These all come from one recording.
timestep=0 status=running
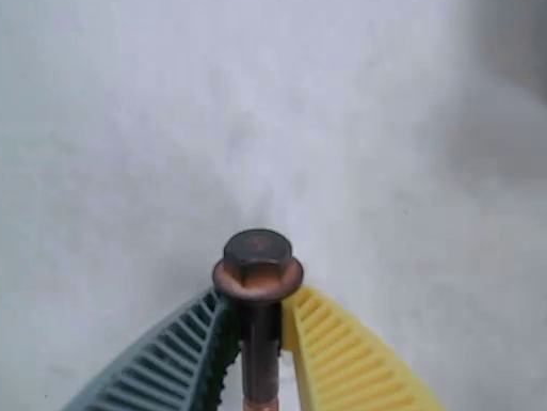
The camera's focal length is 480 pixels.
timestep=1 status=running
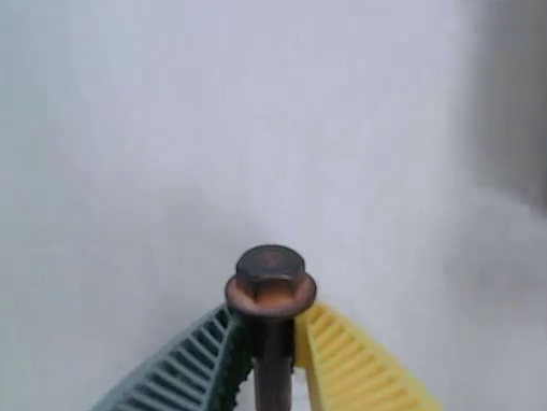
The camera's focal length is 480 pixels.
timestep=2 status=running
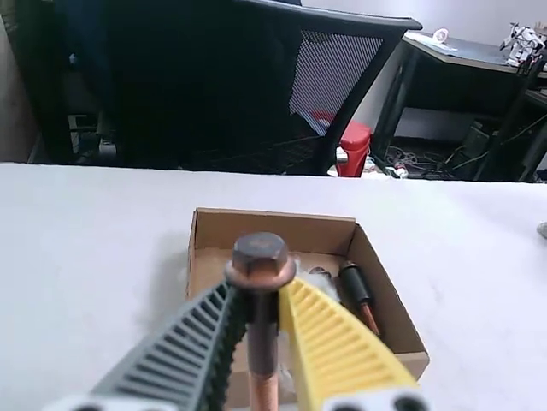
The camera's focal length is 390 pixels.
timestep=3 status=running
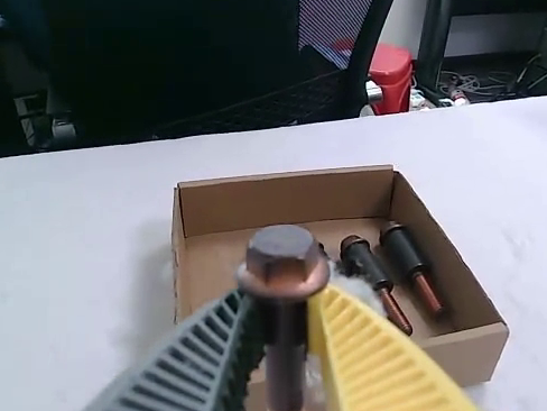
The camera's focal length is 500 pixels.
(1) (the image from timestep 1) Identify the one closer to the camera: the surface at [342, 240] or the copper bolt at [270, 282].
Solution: copper bolt at [270, 282]
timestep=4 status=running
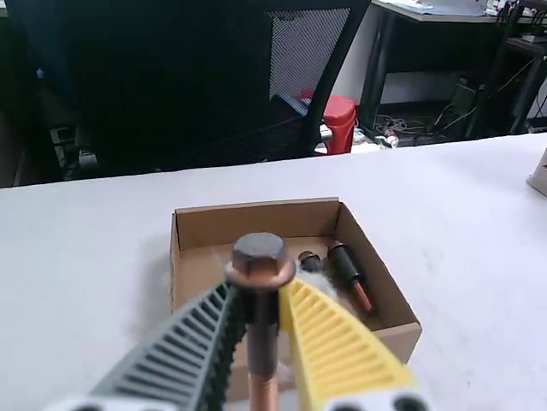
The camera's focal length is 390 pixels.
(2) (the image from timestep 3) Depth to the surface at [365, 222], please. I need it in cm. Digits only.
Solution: 36.7
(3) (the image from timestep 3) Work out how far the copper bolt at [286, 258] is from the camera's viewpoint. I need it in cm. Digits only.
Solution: 11.4
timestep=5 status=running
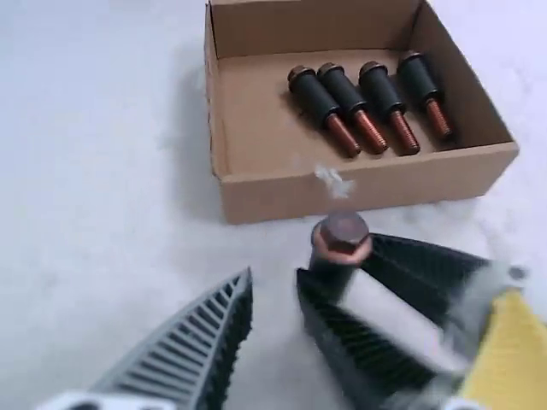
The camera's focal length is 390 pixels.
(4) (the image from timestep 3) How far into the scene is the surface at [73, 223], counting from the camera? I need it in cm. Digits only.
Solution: 37.4
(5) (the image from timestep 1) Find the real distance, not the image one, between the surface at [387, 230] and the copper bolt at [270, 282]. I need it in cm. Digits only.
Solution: 6.3
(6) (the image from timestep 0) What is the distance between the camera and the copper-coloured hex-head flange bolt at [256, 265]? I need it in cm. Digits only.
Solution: 11.4
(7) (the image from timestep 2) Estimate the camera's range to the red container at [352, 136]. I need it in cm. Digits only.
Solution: 133.8
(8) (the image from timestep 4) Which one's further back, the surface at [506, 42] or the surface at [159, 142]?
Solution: surface at [506, 42]
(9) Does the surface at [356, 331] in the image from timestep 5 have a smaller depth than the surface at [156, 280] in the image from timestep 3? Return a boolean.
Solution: true
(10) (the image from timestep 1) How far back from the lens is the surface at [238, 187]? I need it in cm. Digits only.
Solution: 16.8
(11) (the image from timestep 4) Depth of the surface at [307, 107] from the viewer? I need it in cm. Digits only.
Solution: 70.5
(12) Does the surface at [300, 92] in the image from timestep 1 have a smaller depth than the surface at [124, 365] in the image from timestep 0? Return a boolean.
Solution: false
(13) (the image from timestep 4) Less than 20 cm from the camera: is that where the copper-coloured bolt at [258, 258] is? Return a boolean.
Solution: true
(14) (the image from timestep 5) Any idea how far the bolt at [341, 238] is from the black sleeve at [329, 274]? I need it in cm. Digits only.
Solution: 1.5
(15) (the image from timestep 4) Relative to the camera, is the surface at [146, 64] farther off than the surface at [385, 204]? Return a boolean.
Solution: true
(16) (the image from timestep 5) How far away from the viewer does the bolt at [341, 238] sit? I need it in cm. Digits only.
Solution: 10.7
